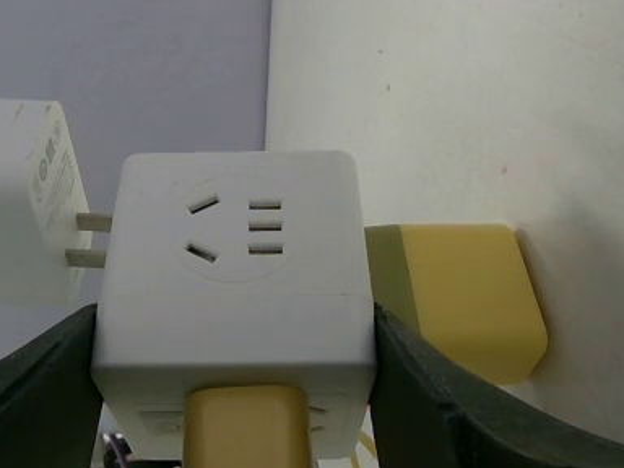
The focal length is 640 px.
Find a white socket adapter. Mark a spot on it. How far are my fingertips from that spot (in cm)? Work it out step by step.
Where the fingertips would meet: at (237, 320), depth: about 14.9 cm
White socket adapter: at (238, 272), depth: about 13.6 cm
Ahead = object depth - fingertip depth = 13.6 - 14.9 = -1.3 cm
Right of the fingertips: about 0.1 cm
Down from the fingertips: about -1.2 cm
Distance = sqrt(ahead^2 + right^2 + down^2) = sqrt((-1.3)^2 + 0.1^2 + (-1.2)^2) = 1.8 cm
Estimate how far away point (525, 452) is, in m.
0.067
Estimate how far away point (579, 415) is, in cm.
14.3
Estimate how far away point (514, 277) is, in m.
0.162
